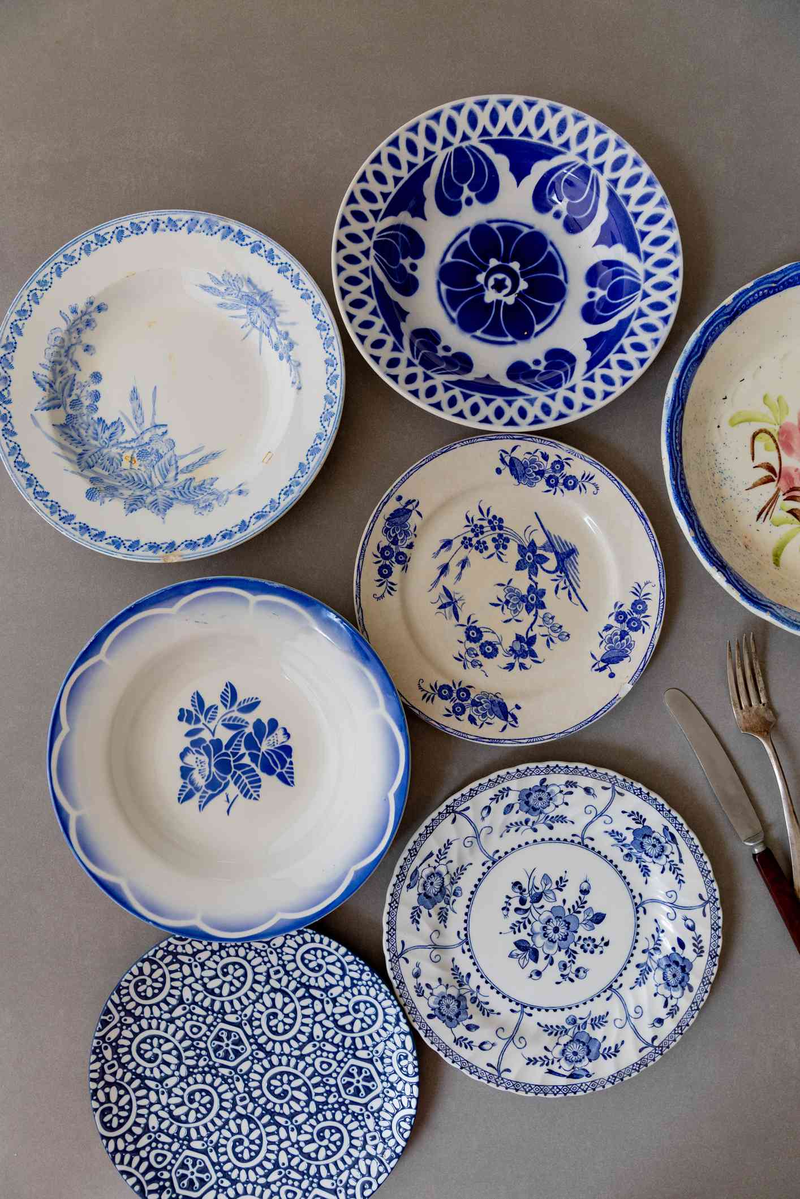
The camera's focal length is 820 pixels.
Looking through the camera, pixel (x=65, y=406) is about 0.55 meters away.
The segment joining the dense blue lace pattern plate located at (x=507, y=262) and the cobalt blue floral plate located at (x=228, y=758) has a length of 0.39 meters.
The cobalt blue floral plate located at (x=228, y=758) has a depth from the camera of 0.55 meters.
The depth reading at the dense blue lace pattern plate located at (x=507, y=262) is 0.56 meters.
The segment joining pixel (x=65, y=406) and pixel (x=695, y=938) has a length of 0.57 meters.
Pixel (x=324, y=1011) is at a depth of 0.57 meters.
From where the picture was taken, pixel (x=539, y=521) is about 0.57 meters away.
